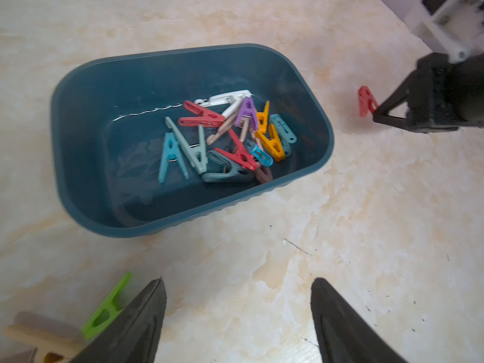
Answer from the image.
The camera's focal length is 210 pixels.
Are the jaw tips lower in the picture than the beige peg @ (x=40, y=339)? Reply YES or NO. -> NO.
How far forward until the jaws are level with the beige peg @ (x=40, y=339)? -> Roughly 2.1 cm.
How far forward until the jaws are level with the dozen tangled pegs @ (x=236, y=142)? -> Roughly 16.1 cm.
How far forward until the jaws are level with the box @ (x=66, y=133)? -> Roughly 10.5 cm.
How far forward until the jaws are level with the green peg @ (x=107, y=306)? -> Roughly 4.1 cm.
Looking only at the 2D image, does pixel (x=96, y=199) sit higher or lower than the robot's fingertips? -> Higher.
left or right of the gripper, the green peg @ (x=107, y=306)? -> Left.
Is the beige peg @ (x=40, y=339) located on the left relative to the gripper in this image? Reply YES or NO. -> YES.
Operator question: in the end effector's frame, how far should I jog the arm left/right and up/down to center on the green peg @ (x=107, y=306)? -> Left 10.2 cm, then down 7.4 cm.
